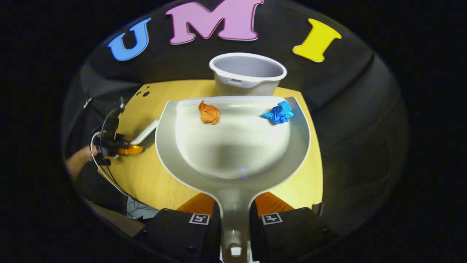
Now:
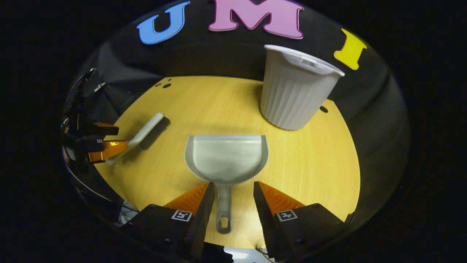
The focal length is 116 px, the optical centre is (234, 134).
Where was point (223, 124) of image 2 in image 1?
hidden
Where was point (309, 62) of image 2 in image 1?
[237, 80]
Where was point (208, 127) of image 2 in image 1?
hidden
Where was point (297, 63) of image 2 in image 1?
[226, 82]
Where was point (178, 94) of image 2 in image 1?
[157, 101]
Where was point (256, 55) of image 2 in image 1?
hidden
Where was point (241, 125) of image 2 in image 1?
hidden
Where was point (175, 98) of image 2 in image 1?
[153, 107]
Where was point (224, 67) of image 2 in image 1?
[192, 71]
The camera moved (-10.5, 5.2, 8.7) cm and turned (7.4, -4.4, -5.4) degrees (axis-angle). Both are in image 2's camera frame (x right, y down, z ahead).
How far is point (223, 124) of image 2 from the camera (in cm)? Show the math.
Same point in image 1: hidden, so can't triangulate
Estimated depth ≈ 36.4 cm
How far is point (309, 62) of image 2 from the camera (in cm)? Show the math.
Same point in image 1: (237, 80)
Lens distortion: too large to triangulate
Estimated depth ≈ 14.1 cm
